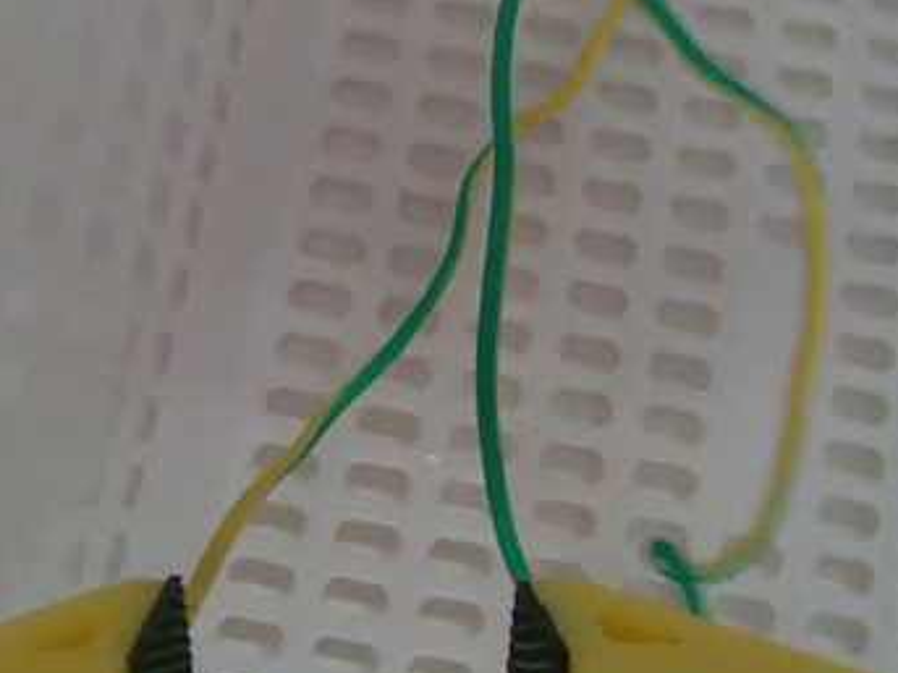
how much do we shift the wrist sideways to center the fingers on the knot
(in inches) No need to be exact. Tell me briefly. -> Roughly 2 inches to the right.
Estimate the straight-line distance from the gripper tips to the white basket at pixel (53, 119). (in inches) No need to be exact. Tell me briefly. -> Around 3 inches, I'd say.
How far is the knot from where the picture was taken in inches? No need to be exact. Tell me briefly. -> The camera is 7 inches from the knot.
